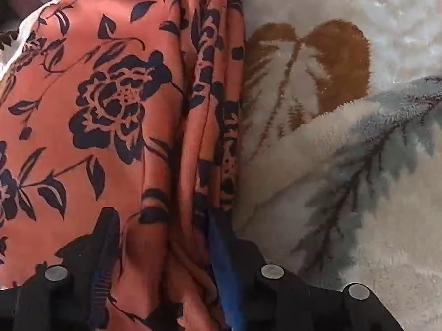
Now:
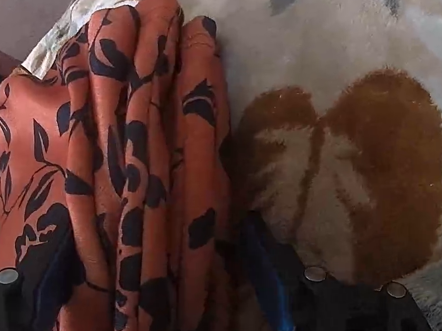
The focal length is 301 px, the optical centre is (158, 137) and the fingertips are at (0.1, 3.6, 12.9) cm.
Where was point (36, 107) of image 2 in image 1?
[107, 6]
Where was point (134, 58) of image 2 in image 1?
out of view
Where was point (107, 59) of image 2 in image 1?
out of view
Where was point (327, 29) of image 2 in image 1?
out of view
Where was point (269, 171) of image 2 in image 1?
[267, 58]
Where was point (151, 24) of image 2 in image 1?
out of view
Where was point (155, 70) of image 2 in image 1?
out of view
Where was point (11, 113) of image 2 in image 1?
[78, 11]
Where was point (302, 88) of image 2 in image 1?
[290, 24]
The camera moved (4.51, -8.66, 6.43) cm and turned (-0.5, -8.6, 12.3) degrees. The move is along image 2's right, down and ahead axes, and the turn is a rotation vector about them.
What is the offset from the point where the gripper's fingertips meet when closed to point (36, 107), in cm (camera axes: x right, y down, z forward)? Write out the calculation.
In image 1: (107, 6)
Lens distortion: too large to triangulate
Estimated depth ≈ 16.5 cm
Right of the camera ≈ -7.1 cm
Down from the camera ≈ -1.8 cm
Offset = (right, down, depth) − fingertips = (-7.1, -1.8, 16.5) − (0.1, 3.6, 12.9) = (-7.2, -5.4, 3.6) cm
Would the fingertips close on that exact spot? no
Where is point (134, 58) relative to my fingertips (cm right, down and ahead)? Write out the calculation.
In image 1: out of view, so can't triangulate
Estimated depth ≈ 11.4 cm
Right of the camera = (x − centre x) × depth / focal length = (134 − 158) × 11.4 / 301 = -0.9 cm
Down from the camera = (y − centre y) × depth / focal length = (58 − 137) × 11.4 / 301 = -3.0 cm
Offset = (right, down, depth) − fingertips = (-0.9, -3.0, 11.4) − (0.1, 3.6, 12.9) = (-1.0, -6.6, -1.5) cm
Would the fingertips close on that exact spot? no
